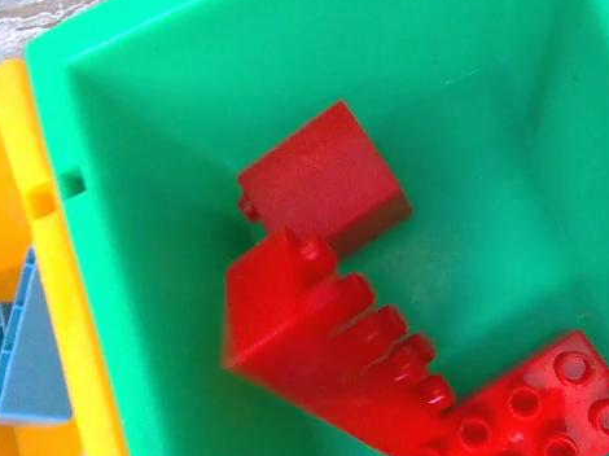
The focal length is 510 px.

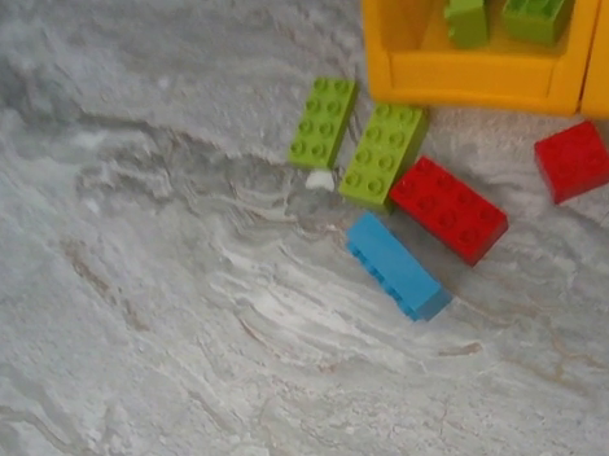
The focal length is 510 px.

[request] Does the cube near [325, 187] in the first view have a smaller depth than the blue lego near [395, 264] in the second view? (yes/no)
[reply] Yes
